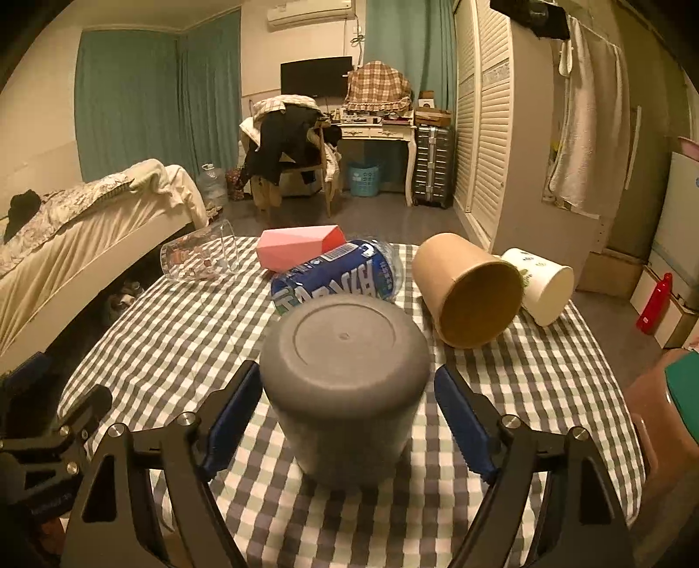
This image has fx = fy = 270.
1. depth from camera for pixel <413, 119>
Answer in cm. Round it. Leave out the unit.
189
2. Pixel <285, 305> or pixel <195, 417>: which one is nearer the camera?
pixel <195, 417>
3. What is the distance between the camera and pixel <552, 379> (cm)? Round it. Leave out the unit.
18
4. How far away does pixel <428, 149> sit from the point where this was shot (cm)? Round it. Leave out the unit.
189
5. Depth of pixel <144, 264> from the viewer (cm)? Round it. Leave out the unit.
135
